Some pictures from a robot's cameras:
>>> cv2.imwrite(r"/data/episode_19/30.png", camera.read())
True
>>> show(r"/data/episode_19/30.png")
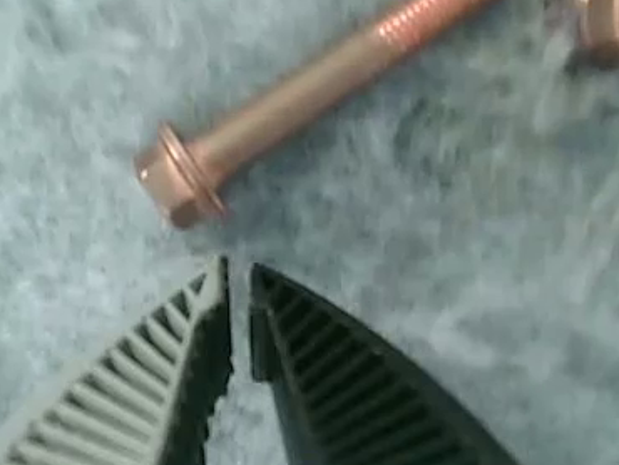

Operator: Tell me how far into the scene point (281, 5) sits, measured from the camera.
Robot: The depth is 13.1 centimetres.
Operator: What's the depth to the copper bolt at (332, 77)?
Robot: Maybe 12.7 centimetres.
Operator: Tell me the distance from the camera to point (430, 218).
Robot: Approximately 14.2 centimetres.
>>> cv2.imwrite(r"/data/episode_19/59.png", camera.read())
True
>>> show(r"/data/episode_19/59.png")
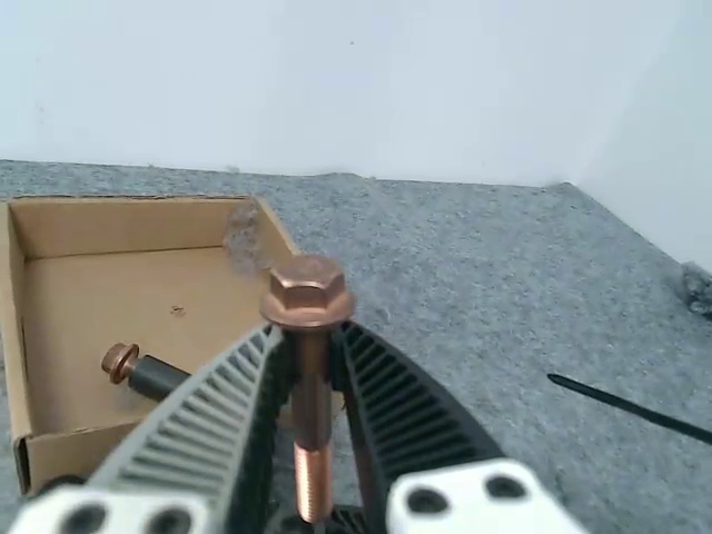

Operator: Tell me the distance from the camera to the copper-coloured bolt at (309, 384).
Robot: 12.2 centimetres or so.
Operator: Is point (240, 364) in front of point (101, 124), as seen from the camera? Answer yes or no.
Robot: Yes
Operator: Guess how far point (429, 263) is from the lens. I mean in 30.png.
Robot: 14.4 centimetres from the camera.
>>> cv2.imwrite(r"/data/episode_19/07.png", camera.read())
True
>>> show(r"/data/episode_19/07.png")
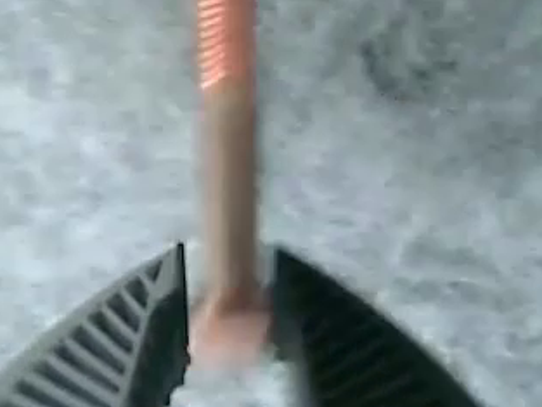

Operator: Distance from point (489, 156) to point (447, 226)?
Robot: Estimated: 1.9 centimetres.
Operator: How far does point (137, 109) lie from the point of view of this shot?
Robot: Estimated at 18.3 centimetres.
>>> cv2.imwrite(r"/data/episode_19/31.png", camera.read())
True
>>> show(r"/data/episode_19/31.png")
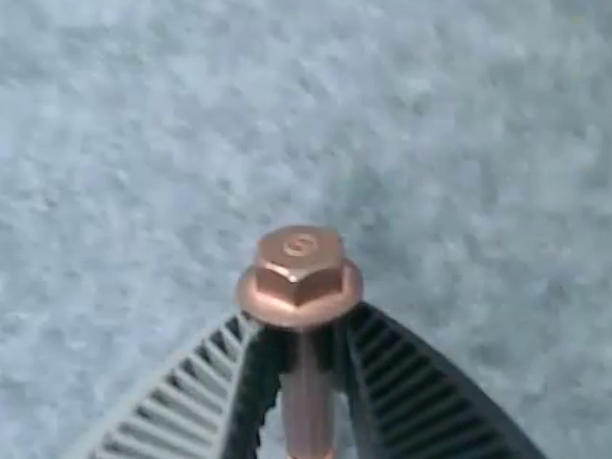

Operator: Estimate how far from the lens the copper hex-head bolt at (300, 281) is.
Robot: Estimated at 11.2 centimetres.
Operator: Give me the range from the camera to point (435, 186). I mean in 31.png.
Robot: The depth is 15.5 centimetres.
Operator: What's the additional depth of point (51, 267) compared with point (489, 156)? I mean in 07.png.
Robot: By about 2.9 centimetres.
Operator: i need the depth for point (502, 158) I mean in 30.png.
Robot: Depth: 14.1 centimetres.
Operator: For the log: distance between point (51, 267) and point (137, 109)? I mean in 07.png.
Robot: Approximately 4.9 centimetres.
